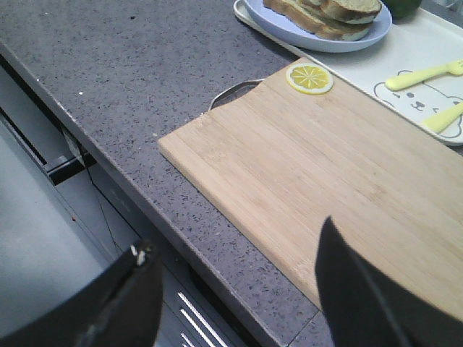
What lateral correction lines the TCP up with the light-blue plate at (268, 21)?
4.4 cm to the right.
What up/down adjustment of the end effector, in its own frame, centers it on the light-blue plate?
8.3 cm up.
